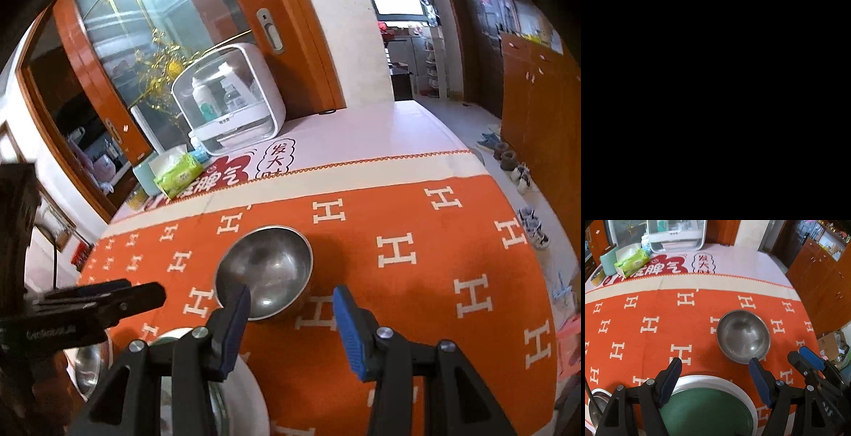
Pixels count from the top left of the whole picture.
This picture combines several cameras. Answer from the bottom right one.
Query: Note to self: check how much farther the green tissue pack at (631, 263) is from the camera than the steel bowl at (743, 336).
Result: 4.5 cm
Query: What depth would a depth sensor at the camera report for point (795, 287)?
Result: 156.4 cm
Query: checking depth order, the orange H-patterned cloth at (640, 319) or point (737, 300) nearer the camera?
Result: The orange H-patterned cloth at (640, 319)
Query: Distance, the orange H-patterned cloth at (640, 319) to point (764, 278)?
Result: 46.0 cm
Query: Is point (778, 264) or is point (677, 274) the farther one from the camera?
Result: Point (778, 264)
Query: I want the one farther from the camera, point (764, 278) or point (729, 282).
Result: Point (764, 278)
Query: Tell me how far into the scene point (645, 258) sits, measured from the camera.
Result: 32.3 cm
